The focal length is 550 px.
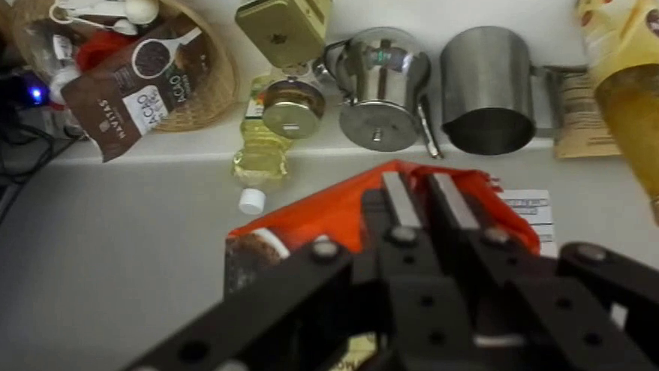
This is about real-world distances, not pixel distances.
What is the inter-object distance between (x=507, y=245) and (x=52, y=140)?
868 mm

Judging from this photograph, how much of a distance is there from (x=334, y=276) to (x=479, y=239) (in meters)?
0.038

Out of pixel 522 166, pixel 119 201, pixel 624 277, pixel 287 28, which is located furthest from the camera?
pixel 119 201

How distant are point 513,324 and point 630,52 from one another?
0.486 m

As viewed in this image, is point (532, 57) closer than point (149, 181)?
Yes

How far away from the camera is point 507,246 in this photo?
0.128 metres

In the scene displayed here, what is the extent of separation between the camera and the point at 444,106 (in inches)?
24.93

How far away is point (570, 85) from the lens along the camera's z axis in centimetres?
63.4

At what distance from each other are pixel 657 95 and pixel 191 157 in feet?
1.878

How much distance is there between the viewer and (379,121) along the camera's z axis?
2.052ft

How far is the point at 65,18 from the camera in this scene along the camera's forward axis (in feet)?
2.169

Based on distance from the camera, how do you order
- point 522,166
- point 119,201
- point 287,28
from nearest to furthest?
point 287,28 < point 522,166 < point 119,201

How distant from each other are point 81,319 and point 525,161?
1.917 feet

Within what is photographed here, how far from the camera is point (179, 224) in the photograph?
0.735 metres

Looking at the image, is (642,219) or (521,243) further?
(642,219)

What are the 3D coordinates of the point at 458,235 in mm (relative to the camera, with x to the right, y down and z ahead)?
(31, 12, 136)

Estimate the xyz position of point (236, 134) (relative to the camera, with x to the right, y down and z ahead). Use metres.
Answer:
(-0.132, -0.073, 0.774)

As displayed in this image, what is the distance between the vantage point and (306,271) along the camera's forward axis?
0.114 meters

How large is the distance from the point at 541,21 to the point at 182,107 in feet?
1.578

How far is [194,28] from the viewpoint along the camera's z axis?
2.192ft

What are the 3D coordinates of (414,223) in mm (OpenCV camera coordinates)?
(21, 9, 137)

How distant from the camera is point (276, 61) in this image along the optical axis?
624 millimetres

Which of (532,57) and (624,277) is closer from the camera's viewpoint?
(624,277)
